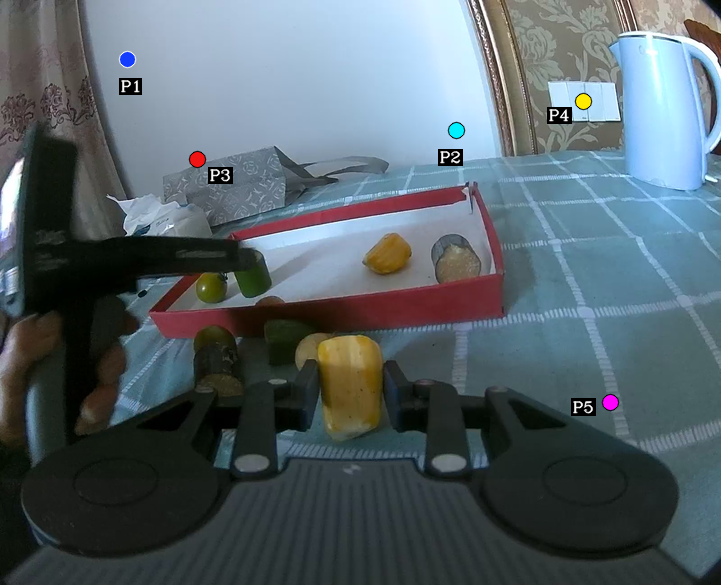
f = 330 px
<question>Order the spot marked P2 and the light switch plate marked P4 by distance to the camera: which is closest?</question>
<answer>the light switch plate marked P4</answer>
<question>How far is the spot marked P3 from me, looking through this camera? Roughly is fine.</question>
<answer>93 centimetres</answer>
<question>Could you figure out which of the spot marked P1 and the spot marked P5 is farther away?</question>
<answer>the spot marked P1</answer>
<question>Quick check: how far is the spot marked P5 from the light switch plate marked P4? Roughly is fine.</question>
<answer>69 centimetres</answer>
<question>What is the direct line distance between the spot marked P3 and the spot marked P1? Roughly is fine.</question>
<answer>52 centimetres</answer>
